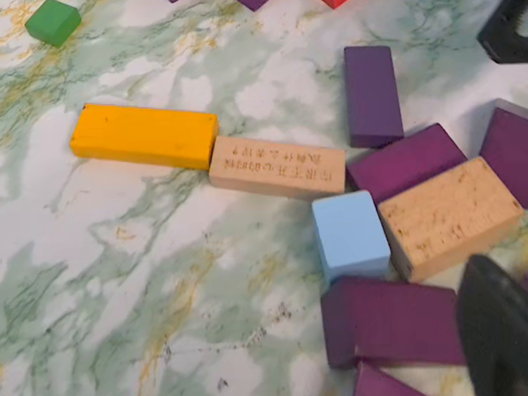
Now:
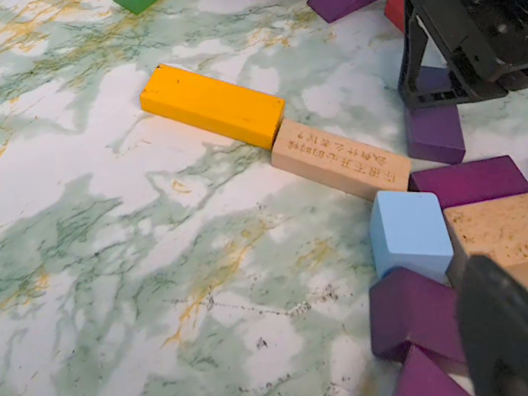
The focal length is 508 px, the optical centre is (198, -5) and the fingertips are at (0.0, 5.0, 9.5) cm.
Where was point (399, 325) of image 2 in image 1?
[349, 338]
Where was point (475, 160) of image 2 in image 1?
[408, 135]
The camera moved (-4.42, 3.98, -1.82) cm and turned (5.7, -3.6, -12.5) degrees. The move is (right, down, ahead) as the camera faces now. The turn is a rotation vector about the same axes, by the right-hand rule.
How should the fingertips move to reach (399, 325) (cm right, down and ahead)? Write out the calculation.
Match in image 1: (349, 338)
Lens distortion: small
With the camera's turn undone = (349, 338) rotated by (-5.7, 3.6, 12.5) degrees = (306, 455)
Parallax in y = 455 - 325 = 130 px
Pixels from centre = 455 - (-5) = 460 px
Depth = (focal length * move down - pixels from centre * move ahead) / parallax = (508 * 3.98 - 460 * (-1.82)) / 130 = (2021.84 - (-837.2)) / 130 = 2859.04 / 130 = 22.0 cm
Right of the camera ≈ 8.7 cm
Down from the camera ≈ 13.4 cm
Offset = (right, down, depth) - fingertips = (8.7, 13.4, 22.0) - (0.0, 5.0, 9.5) = (8.7, 8.4, 12.5) cm
Would the fingertips close on that exact spot? no
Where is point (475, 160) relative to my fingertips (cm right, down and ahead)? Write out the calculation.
Match in image 1: (408, 135)
Lens distortion: small
With the camera's turn undone = (408, 135) rotated by (-5.7, 3.6, 12.5) degrees = (411, 245)
Parallax in y = 245 - 160 = 85 px
Pixels from centre = 245 - (-5) = 250 px
Depth = (focal length * move down - pixels from centre * move ahead) / parallax = (508 * 3.98 - 250 * (-1.82)) / 85 = (2021.84 - (-455)) / 85 = 2476.84 / 85 = 29.1 cm
Right of the camera ≈ 15.8 cm
Down from the camera ≈ 9.0 cm
Offset = (right, down, depth) - fingertips = (15.8, 9.0, 29.1) - (0.0, 5.0, 9.5) = (15.8, 4.0, 19.6) cm
Would the fingertips close on that exact spot? no
